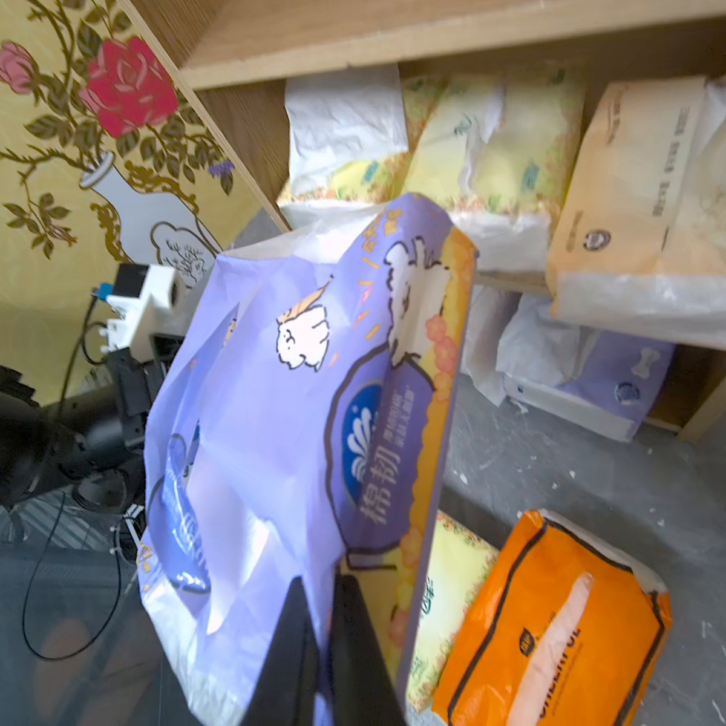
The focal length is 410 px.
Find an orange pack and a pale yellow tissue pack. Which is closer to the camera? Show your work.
Orange pack: pixel (567, 621), depth ~ 26.1 cm
Pale yellow tissue pack: pixel (688, 245), depth ~ 17.4 cm
Compare the depths: 17.4 < 26.1
Answer: pale yellow tissue pack
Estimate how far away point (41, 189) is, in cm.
54.8
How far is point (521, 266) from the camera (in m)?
0.25
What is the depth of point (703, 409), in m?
0.28
